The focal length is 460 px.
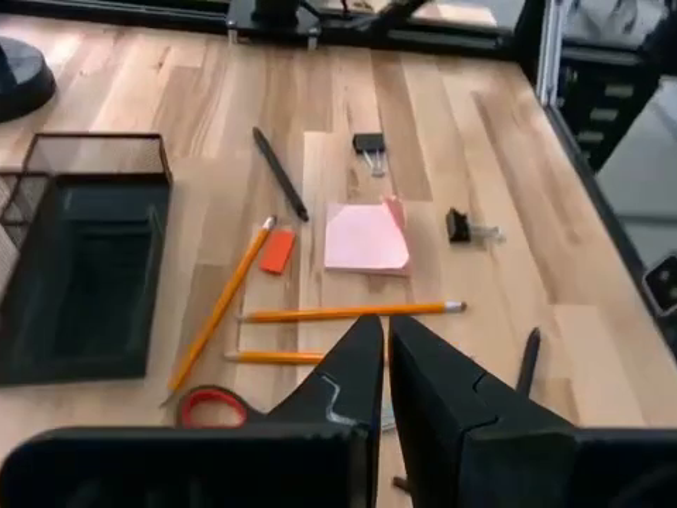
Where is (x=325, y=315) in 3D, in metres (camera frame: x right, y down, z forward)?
(-0.010, 0.048, 0.356)

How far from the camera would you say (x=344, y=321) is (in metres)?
0.36

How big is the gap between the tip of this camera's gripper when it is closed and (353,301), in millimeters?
262

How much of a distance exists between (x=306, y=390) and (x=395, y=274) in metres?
0.33

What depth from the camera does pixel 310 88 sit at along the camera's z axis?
56.1 cm

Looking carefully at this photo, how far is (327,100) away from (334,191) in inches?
6.14

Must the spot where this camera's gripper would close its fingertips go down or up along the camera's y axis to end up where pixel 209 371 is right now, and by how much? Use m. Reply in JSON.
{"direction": "down", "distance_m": 0.063}

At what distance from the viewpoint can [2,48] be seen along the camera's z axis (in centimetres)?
50.1

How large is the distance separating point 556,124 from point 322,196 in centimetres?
33.6

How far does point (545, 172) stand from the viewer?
1.657 feet

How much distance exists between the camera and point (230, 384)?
318 millimetres

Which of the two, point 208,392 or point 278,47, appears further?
point 278,47

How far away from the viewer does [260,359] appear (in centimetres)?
33.0

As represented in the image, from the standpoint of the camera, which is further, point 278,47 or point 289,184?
point 278,47

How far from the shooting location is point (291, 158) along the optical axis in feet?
1.55

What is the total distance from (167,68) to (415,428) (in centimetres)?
58.5

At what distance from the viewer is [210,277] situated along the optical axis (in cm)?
37.2

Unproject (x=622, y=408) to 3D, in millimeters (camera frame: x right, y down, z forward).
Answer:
(215, 117, 335)

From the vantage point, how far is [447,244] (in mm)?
421

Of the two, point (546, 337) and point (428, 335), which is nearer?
point (428, 335)

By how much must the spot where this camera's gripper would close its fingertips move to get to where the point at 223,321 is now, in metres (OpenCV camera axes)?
(-0.100, 0.031, 0.239)

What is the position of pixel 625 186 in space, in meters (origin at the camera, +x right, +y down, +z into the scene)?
(1.025, -0.239, 1.593)

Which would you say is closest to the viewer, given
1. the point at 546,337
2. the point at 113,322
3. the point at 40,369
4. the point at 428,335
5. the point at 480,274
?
the point at 428,335

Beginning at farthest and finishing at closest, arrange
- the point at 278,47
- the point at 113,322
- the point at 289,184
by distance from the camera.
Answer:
the point at 278,47 → the point at 289,184 → the point at 113,322

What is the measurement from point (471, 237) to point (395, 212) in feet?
0.25

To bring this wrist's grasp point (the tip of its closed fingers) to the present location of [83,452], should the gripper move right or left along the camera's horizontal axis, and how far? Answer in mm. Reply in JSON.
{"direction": "left", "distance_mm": 32}

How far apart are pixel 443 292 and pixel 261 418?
180 millimetres
